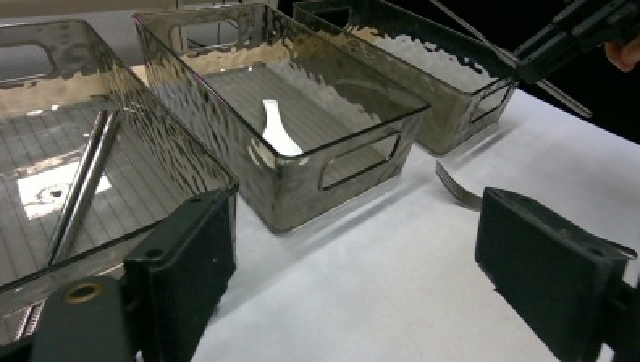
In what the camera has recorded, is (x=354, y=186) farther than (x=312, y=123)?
No

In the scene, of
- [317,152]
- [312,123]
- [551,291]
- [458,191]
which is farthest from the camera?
[312,123]

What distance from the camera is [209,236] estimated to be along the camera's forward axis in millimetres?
81

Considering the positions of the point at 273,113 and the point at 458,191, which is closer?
the point at 458,191

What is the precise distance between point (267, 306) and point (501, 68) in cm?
39.6

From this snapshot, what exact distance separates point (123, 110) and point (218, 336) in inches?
9.21

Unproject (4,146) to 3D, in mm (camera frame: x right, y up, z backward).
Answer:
(-260, 29, -293)

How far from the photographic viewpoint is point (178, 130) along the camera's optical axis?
0.759 feet

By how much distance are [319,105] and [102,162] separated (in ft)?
0.741

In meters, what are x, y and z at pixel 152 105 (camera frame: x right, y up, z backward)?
(-0.120, 0.054, -0.253)

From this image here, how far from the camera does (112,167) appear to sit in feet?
0.956

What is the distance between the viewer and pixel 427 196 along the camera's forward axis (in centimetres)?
32.3

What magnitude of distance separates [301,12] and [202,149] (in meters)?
0.303

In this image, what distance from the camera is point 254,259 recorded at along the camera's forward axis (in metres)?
0.249

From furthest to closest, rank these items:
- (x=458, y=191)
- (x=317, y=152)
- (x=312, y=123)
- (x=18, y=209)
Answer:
(x=312, y=123) → (x=458, y=191) → (x=18, y=209) → (x=317, y=152)

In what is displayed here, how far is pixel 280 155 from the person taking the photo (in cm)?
21.7

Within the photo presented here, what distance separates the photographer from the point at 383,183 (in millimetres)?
327

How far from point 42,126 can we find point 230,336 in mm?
264

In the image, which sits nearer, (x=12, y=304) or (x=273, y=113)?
(x=12, y=304)

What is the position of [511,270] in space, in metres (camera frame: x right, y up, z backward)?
(0.045, -0.021, -0.081)

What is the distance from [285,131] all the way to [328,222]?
0.348ft

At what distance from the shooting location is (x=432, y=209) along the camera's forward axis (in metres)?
0.311

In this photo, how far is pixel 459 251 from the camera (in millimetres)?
279
